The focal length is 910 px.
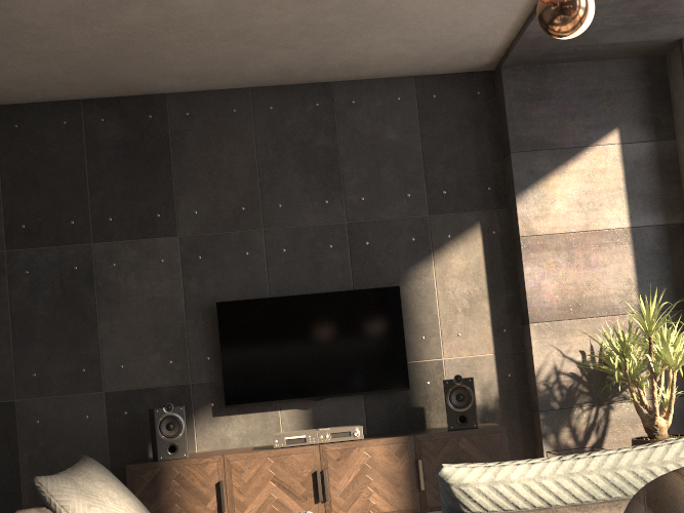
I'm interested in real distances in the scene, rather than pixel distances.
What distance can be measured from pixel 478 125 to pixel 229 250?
6.52 feet

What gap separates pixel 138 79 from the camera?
6133 mm

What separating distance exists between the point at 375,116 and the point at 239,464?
8.58 feet

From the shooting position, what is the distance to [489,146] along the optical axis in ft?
21.4

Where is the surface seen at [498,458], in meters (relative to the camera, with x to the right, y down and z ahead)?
(1.00, 1.29, 5.70)

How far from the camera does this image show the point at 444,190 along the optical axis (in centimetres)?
646

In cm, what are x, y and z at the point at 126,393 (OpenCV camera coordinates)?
(-146, 93, 614)

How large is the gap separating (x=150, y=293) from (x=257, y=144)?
129 centimetres

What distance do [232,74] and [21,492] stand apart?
124 inches

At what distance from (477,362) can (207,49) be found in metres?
2.75

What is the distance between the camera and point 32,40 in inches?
210

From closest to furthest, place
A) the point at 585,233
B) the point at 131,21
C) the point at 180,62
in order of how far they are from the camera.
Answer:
the point at 131,21 → the point at 180,62 → the point at 585,233

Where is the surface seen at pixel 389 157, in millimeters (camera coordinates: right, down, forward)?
(336, -698, 6474)

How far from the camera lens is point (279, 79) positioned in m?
6.39

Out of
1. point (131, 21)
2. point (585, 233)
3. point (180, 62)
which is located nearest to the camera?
point (131, 21)

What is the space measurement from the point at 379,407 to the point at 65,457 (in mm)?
2153

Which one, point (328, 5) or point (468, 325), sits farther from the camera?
point (468, 325)

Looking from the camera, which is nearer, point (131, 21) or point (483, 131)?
point (131, 21)

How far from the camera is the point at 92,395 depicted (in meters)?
6.13

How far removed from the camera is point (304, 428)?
618 centimetres

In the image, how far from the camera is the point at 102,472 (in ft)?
9.31

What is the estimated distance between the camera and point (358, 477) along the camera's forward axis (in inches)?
222
